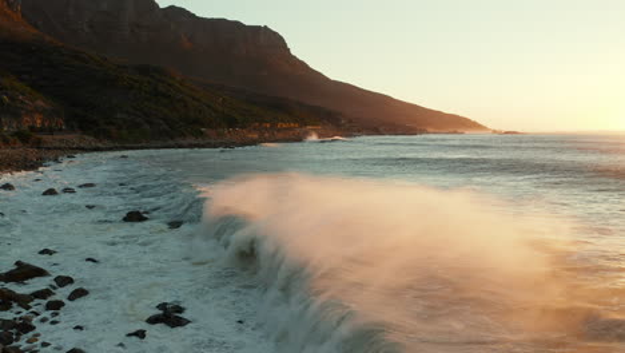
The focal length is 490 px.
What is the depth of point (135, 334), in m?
8.66
